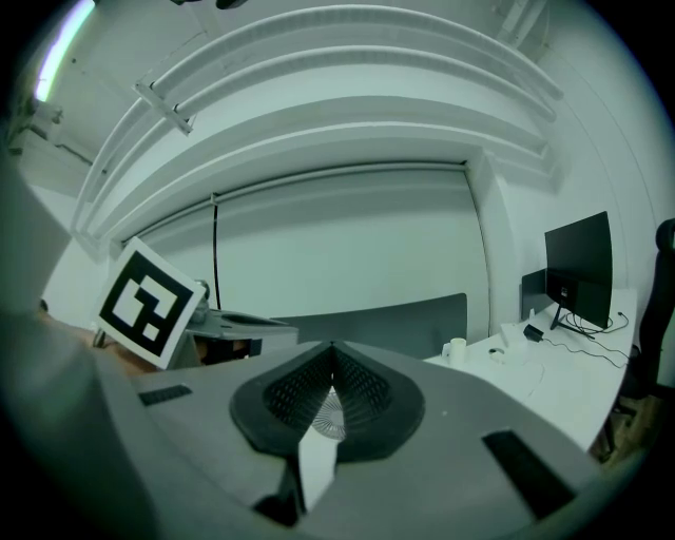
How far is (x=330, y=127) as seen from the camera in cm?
69.8

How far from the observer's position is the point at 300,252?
856mm

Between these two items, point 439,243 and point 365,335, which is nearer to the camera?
point 365,335

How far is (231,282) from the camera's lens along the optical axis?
2.867 ft

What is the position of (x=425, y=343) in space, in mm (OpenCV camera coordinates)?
(346, 302, 540)

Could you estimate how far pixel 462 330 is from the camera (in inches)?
20.91

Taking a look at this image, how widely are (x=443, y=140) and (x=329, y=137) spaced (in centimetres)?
63.2

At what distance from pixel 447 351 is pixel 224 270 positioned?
1.253 metres

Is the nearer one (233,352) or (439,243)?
(233,352)

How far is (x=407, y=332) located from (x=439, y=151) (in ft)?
3.365

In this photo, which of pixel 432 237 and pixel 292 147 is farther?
pixel 432 237

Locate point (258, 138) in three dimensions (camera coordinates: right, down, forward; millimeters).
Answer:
(-456, -745, 726)

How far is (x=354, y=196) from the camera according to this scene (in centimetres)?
85.9

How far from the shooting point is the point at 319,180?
880mm

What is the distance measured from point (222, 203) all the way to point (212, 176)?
0.221 meters

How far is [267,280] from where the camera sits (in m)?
0.858

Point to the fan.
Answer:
[330, 415]

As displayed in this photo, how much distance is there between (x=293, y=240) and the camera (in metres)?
0.862
